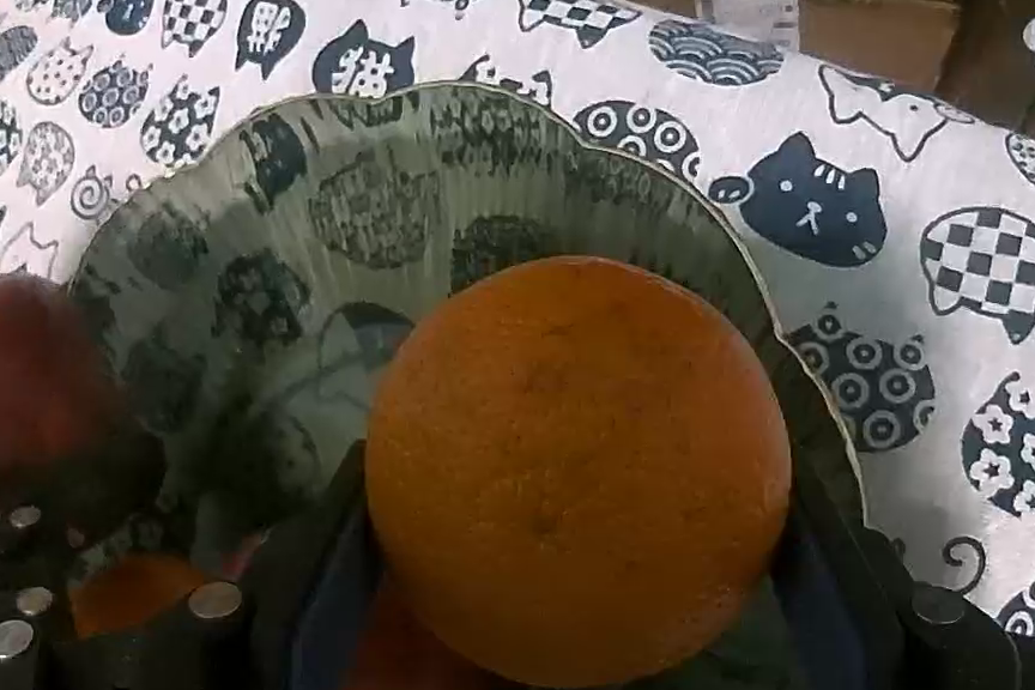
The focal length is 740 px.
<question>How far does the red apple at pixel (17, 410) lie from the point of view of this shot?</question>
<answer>Roughly 12.9cm from the viewpoint.</answer>
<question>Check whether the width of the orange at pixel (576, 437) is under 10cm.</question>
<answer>Yes</answer>
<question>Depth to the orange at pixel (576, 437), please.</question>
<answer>Roughly 8.8cm.</answer>
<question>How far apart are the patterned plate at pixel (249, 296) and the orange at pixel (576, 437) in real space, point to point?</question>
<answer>roughly 18.1cm</answer>
